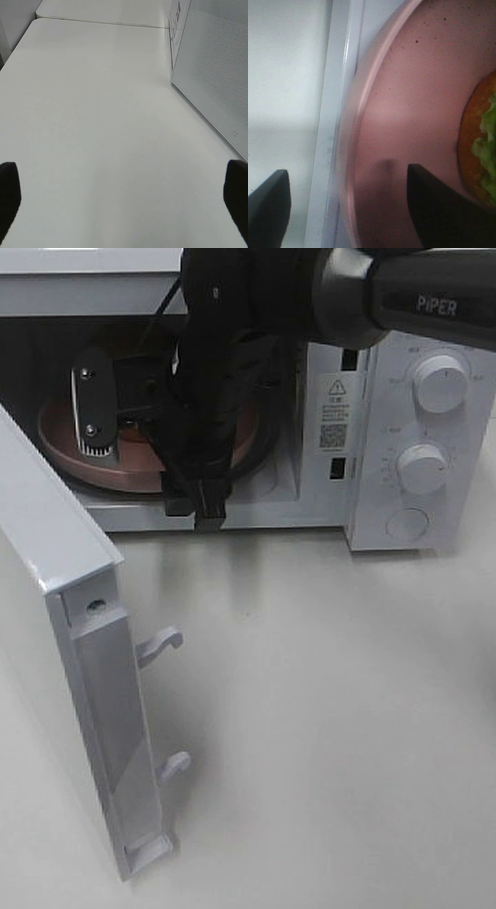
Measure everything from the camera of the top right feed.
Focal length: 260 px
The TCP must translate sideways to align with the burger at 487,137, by 7 centimeters right.
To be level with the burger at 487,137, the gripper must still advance 3 centimeters.
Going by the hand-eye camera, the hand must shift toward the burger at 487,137 up.
